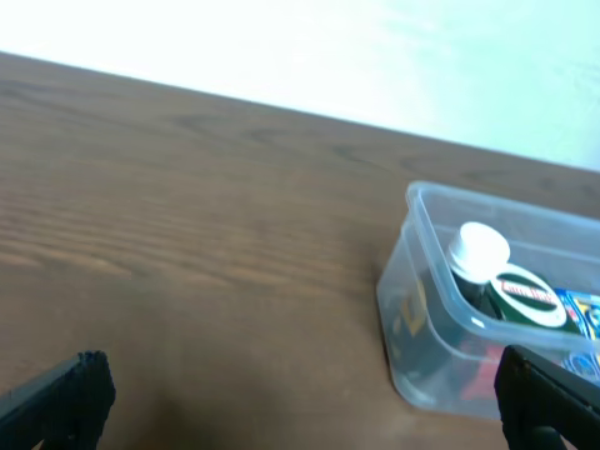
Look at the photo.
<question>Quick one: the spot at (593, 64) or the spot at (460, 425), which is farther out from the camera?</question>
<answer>spot at (593, 64)</answer>
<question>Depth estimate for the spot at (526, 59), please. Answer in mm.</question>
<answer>576</answer>
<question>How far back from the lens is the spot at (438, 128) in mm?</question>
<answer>634</answer>
